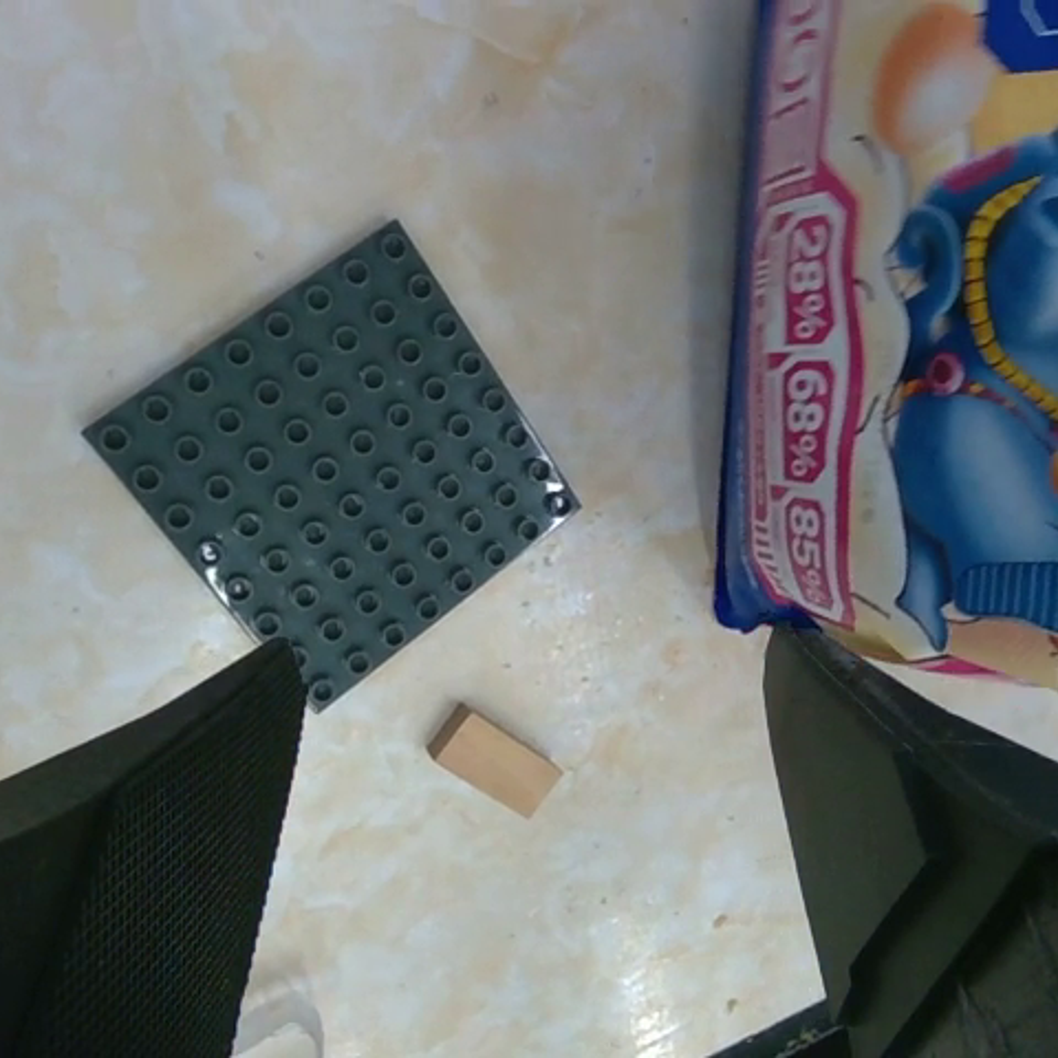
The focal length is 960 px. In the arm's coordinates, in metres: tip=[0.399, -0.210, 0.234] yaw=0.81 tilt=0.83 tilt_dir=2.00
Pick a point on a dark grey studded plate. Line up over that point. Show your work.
Dark grey studded plate: pixel (331, 461)
Spot straight below the gripper: (329, 520)
Error right in the picture ≈ 0.001 m
Error up in the picture ≈ 0.021 m
Picture right, in the arm's axes = (cos(yaw), sin(yaw)) = (cos(0.81), sin(0.81)) = (0.689, 0.724)
Picture up, in the arm's axes = (-sin(yaw), cos(yaw)) = (-0.724, 0.689)
Move = error right × picture right + error up × picture up = 0.001 × (0.689, 0.724) + 0.021 × (-0.724, 0.689) = (-0.015, 0.015) m
Goal = tip + move = (0.399, -0.210) + (-0.015, 0.015) = (0.384, -0.195) m
Length of the move = √((-0.015)² + 0.015²) = 0.021 m
Lined up before moving (within 0.02 m)? 0.021 ≥ 0.02, so no
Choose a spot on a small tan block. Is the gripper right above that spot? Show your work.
Small tan block: pixel (472, 748)
Spot straight below the gripper: (329, 520)
Error right in the picture ≈ 0.054 m
Error up in the picture ≈ -0.091 m
Picture right, in the arm's axes = (cos(yaw), sin(yaw)) = (cos(0.81), sin(0.81)) = (0.689, 0.724)
Picture up, in the arm's axes = (-sin(yaw), cos(yaw)) = (-0.724, 0.689)
Move = error right × picture right + error up × picture up = 0.054 × (0.689, 0.724) + (-0.091) × (-0.724, 0.689) = (0.103, -0.024) m
Goal = tip + move = (0.399, -0.210) + (0.103, -0.024) = (0.502, -0.234) m
Length of the move = √(0.103² + (-0.024)²) = 0.106 m
Lined up (within 0.02 m)? 0.106 ≥ 0.02, so no
